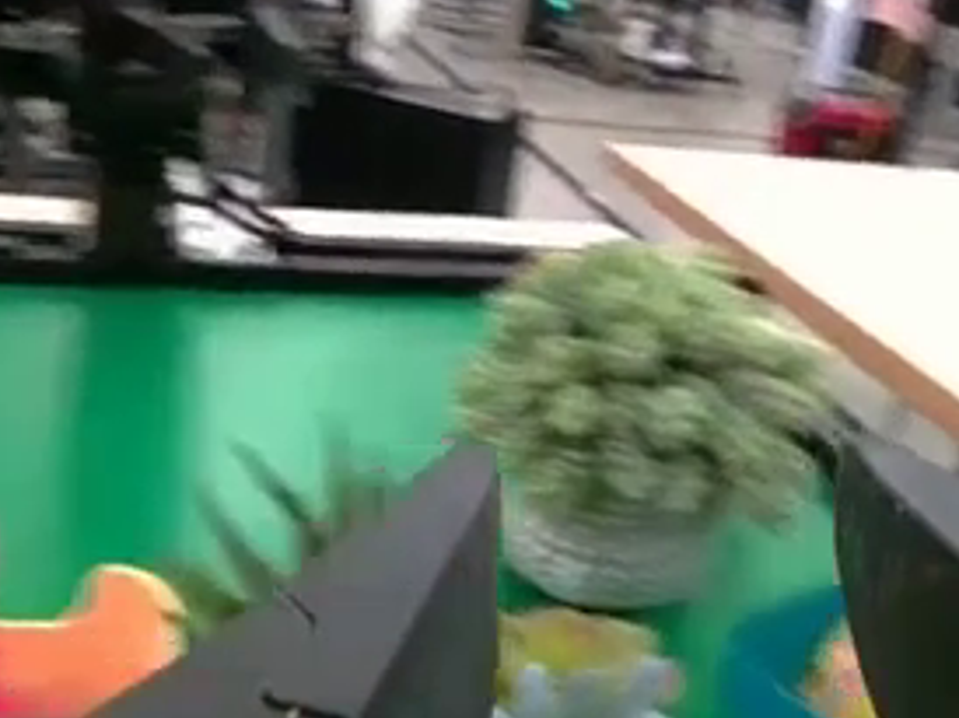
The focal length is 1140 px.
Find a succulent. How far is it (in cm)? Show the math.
Location: (642, 383)
Edges: (460, 381), (824, 381)
Size in the image = 824 − 460 = 364 px
Actual size ≈ 14.4 cm
Distance from the camera = focal length × actual size / size in the image = 1140 × 14.4 / 364 = 45.1 cm
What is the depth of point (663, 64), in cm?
452.1
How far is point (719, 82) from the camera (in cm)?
453.8
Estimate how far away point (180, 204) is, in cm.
72.2
